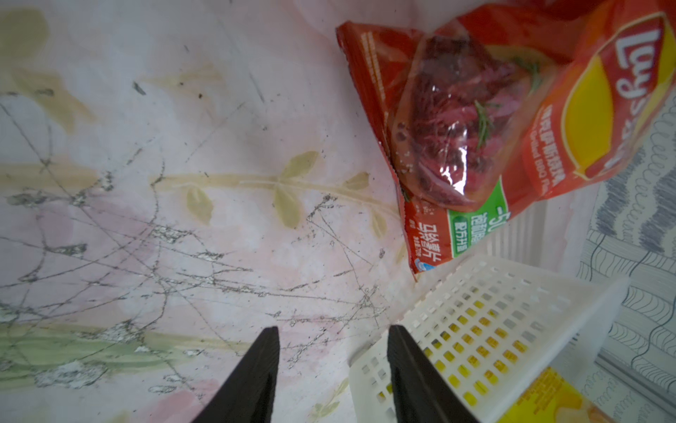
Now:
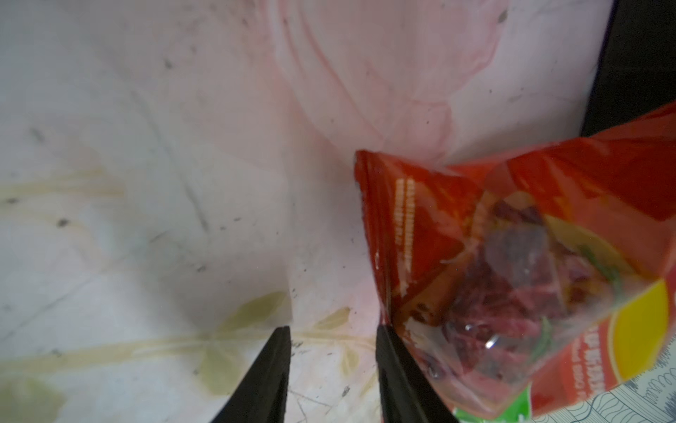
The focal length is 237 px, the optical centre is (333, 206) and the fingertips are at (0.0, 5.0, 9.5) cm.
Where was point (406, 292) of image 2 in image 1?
[389, 119]
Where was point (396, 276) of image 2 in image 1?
[380, 109]
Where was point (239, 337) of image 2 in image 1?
[294, 184]
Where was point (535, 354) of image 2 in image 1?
[482, 136]
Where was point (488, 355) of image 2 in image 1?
[450, 147]
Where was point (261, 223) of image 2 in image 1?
[293, 97]
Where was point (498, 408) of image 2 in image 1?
[476, 199]
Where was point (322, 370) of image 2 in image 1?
[357, 226]
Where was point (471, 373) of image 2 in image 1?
[444, 167]
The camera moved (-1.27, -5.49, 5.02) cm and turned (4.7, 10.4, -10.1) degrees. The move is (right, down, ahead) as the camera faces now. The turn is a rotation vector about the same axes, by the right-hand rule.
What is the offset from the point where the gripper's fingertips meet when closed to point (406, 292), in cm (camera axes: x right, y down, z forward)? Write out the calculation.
Match in image 1: (389, 119)
Lens distortion: small, but non-square pixels can throw off triangulation
Depth by eye ≈ 7.7 cm
Right of the camera ≈ 2.4 cm
Down from the camera ≈ 2.6 cm
From the fingertips = (right, down, depth) - fingertips = (2.4, 2.6, 7.7) - (0.0, 5.0, 9.5) = (2.4, -2.4, -1.8) cm
Between the fingers? no
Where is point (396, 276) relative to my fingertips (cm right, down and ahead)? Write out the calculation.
Match in image 1: (380, 109)
Lens distortion: small, but non-square pixels can throw off triangulation
Depth by eye ≈ 7.6 cm
Right of the camera = (x - centre x) · depth / focal length = (396 - 333) · 7.6 / 237 = 2.0 cm
Down from the camera = (y - centre y) · depth / focal length = (276 - 206) · 7.6 / 237 = 2.2 cm
From the fingertips = (right, down, depth) - fingertips = (2.0, 2.2, 7.6) - (0.0, 5.0, 9.5) = (2.0, -2.8, -1.9) cm
Between the fingers? no
